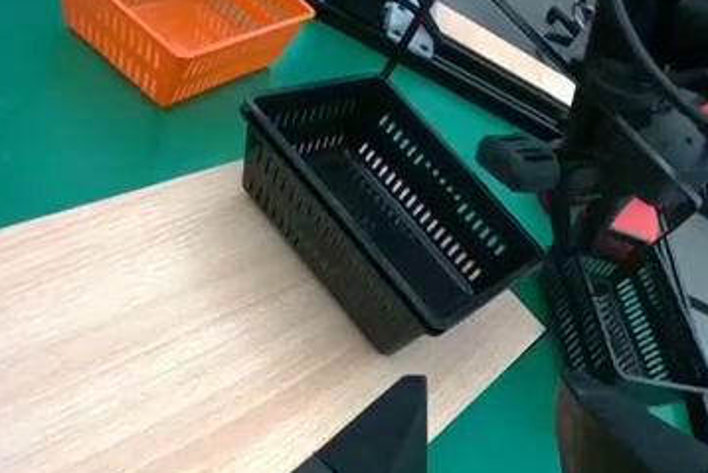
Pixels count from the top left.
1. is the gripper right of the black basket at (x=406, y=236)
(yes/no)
Yes.
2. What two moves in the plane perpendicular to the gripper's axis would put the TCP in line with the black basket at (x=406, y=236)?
Left by 2.6 centimetres, down by 5.8 centimetres.
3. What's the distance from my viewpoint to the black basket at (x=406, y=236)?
41.1 centimetres.
